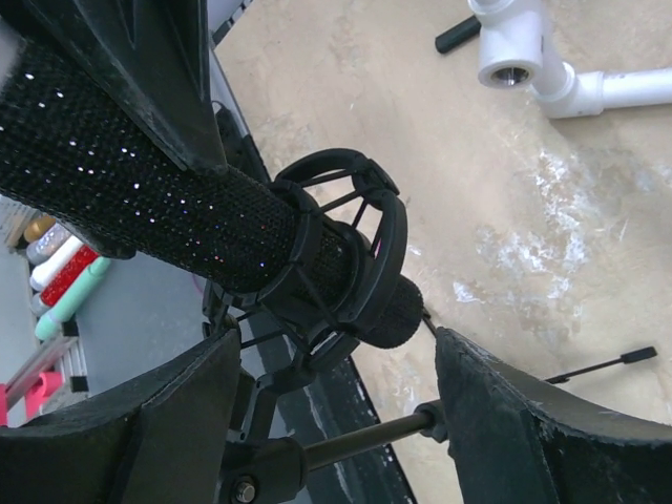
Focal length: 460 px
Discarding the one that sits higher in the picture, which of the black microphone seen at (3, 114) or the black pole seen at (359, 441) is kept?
The black pole.

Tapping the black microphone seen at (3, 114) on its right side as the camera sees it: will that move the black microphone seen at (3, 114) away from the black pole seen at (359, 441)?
Yes.

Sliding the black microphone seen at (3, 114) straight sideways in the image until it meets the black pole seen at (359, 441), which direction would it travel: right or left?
Right.

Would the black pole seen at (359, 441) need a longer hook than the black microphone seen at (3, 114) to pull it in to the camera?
Yes.

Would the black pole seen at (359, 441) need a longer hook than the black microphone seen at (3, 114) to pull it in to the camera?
Yes.

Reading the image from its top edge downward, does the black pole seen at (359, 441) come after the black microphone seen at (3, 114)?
Yes.

